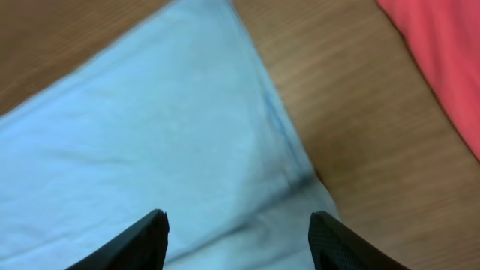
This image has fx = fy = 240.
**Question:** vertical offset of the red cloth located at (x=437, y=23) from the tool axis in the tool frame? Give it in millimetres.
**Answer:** Up by 71 millimetres.

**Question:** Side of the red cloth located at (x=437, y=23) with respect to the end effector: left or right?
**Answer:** Right.

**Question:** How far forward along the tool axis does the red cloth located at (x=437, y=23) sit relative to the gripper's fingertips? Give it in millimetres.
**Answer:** About 121 millimetres.

